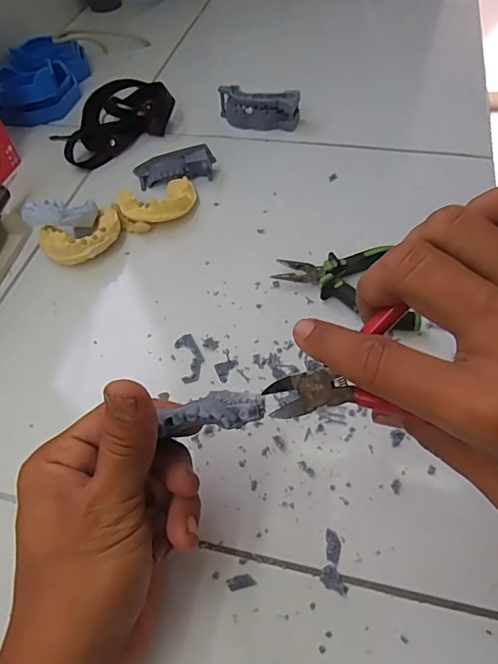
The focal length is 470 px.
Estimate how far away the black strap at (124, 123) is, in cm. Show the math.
Endpoints: (51, 140), (164, 85)
Physical size ≈ 14.1 cm
Apparent size = √((164 − 51)² + (140 − 85)²) = 126 px
Distance = focal length × physical size ÷ apparent size = 470 × 14.1 ÷ 126 = 52.6 cm
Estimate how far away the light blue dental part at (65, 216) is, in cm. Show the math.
Endpoints: (21, 216), (98, 216)
Physical size ≈ 6.6 cm
Apparent size = 98 − 21 = 77 px
Distance = focal length × physical size ÷ apparent size = 470 × 6.6 ÷ 77 = 40.3 cm
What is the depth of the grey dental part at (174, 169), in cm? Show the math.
Endpoints: (133, 173), (215, 160)
Physical size ≈ 8.3 cm
Apparent size = √((215 − 133)² + (173 − 160)²) = 83 px
Distance = focal length × physical size ÷ apparent size = 470 × 8.3 ÷ 83 = 47.0 cm
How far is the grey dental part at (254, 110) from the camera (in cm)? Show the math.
Endpoints: (220, 106), (299, 112)
Physical size ≈ 8.7 cm
Apparent size = √((299 − 220)² + (112 − 106)²) = 79 px
Distance = focal length × physical size ÷ apparent size = 470 × 8.7 ÷ 79 = 51.8 cm
